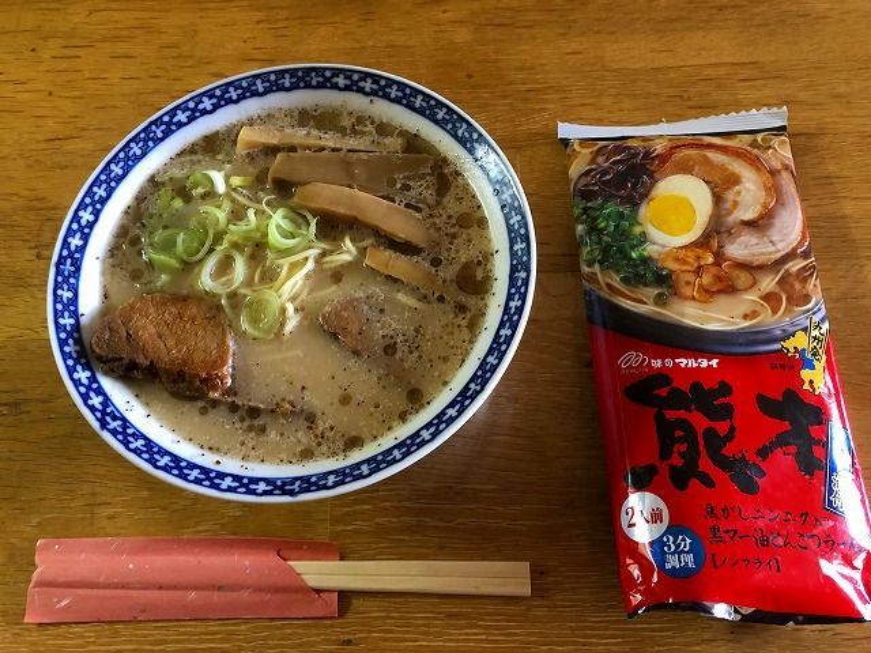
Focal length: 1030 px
### What's the range from the camera to the ramen noodle at pixel 715,374? Give it in inches. Roughly is fine. Format: JSON
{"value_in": 17}

### please estimate depth for the chashu pork slice at pixel 168,343
Give it in inches. Roughly is fine. Format: JSON
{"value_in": 17}

### Checking: how far is the wooden chopsticks at pixel 415,577 from my camera right now? Give it in inches. Roughly is fine. Format: JSON
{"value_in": 17}

### Tell me which of point 139,52 and the chopstick paper sleeve at pixel 174,578 is more distant from the lens. Format: JSON
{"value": "point 139,52"}

### Estimate depth: point 336,260. Give it in inches. Roughly is fine. Format: JSON
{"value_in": 18}

